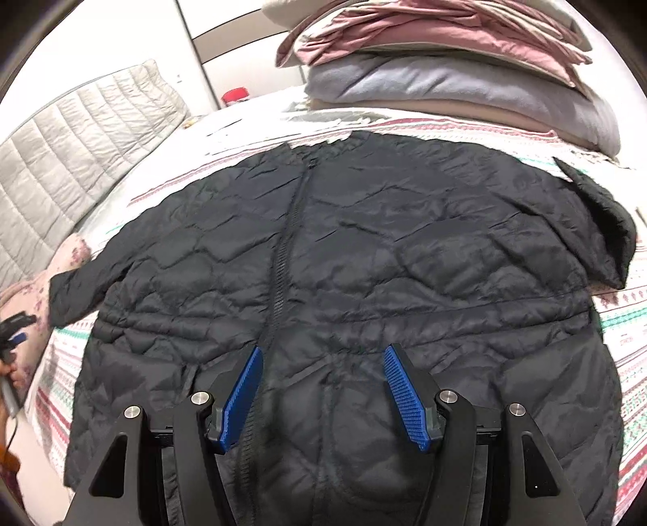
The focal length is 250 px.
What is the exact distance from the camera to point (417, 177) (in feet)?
0.814

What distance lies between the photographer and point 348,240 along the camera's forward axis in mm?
213

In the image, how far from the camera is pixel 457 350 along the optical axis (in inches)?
5.86

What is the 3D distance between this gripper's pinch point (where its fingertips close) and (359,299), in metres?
0.060

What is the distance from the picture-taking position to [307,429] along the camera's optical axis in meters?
0.125

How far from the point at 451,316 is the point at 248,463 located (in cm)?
16.8

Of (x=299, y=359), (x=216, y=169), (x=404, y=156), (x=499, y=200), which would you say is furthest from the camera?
(x=216, y=169)

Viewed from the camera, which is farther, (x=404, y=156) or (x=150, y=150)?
(x=150, y=150)

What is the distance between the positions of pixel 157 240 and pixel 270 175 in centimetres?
18.6

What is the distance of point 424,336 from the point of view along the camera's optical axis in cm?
15.7

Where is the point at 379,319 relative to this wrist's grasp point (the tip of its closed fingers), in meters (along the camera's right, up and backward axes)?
(0.036, 0.010, -0.038)

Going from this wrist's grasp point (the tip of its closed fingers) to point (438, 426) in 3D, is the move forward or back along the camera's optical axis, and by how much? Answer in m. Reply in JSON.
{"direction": "back", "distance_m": 0.068}

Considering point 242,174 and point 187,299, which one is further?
point 242,174

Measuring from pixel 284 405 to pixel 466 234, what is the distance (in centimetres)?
19.1

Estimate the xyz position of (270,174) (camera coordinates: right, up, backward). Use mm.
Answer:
(-81, 154, -334)

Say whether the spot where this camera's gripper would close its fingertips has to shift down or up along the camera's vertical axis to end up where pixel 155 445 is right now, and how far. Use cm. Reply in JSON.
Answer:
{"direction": "down", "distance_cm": 1.9}

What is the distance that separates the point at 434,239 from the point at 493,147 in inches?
13.29

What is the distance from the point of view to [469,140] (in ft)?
1.168

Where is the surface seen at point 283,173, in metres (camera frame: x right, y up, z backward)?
(-0.060, 0.151, -0.328)

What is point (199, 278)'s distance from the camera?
0.235m

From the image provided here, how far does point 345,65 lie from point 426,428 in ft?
2.126

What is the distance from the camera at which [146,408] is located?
0.153 m

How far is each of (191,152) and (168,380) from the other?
0.729 meters

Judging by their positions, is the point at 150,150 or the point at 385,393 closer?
the point at 385,393

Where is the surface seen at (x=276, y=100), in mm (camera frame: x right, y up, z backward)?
(-197, 714, -792)

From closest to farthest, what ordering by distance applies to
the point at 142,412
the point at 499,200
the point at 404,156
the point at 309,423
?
the point at 142,412, the point at 309,423, the point at 499,200, the point at 404,156

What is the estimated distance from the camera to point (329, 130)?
458 mm
